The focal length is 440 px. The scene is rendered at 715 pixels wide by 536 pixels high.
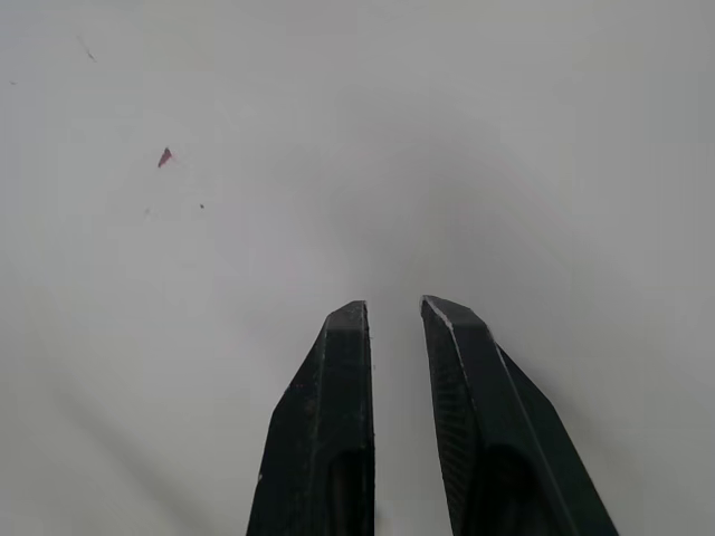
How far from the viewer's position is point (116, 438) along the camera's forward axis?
15.3 cm

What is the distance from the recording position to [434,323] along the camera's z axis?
8.9 centimetres

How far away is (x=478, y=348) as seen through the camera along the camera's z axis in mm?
71

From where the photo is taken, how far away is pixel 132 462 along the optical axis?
15.2cm

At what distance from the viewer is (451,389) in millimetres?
73

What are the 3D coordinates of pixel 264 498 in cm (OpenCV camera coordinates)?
(-1.2, 3.0, 5.6)

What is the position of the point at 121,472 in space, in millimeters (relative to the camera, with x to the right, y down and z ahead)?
(-85, 73, 152)

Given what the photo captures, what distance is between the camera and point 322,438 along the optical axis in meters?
0.06

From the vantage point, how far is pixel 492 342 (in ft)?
0.24

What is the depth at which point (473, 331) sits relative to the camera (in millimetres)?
75

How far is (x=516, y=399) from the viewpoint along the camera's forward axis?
0.209 feet

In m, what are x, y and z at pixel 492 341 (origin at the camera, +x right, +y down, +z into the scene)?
(0.022, 0.012, 0.073)
